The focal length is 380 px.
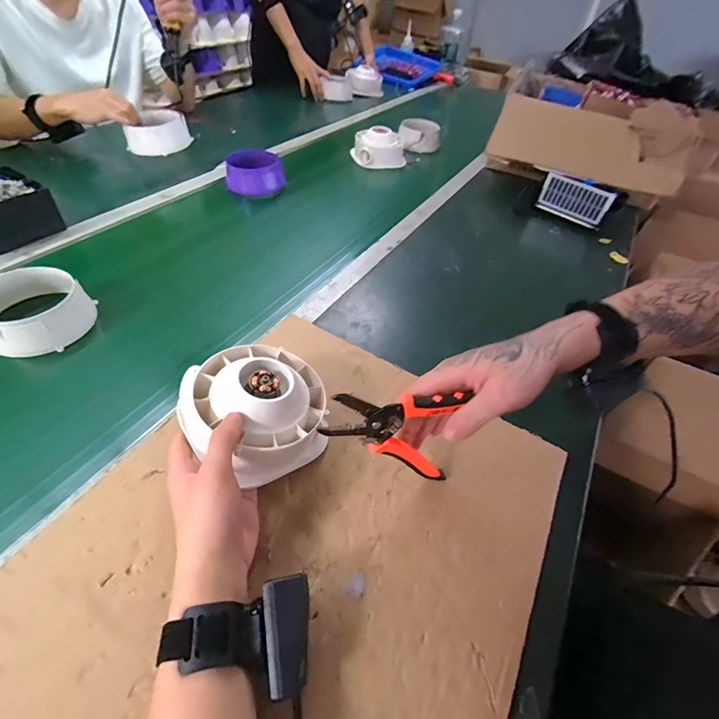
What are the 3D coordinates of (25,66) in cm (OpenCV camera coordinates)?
(-74.3, -65.3, 83.7)

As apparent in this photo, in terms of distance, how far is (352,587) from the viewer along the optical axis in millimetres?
325

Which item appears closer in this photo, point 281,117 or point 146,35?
point 146,35

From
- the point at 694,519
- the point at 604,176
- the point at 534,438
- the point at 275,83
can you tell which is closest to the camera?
the point at 534,438

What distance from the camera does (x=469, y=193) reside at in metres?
0.915

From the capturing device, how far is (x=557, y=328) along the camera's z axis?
0.316 m

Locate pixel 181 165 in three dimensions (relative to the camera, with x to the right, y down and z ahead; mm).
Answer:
(-464, -503, 977)

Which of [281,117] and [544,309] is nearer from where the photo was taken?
[544,309]

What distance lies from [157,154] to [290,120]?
2.393 feet

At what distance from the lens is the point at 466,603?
1.059 ft

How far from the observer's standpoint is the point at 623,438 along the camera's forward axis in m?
0.753

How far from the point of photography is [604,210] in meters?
0.813

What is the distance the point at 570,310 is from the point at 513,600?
0.264m

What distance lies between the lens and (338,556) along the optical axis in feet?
1.115

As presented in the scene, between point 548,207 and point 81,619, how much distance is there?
3.369ft

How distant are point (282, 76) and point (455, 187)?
81.3 centimetres

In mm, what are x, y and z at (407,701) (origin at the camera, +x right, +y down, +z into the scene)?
(35, 253, 278)

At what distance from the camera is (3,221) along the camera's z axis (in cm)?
58.4

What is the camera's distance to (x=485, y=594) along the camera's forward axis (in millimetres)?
330

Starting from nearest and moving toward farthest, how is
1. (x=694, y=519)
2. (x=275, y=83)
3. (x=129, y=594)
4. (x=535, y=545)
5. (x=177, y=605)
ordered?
(x=177, y=605) < (x=129, y=594) < (x=535, y=545) < (x=694, y=519) < (x=275, y=83)

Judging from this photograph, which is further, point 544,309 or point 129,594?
point 544,309

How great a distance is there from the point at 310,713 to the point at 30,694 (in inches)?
7.73

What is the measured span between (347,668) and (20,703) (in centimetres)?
22.7
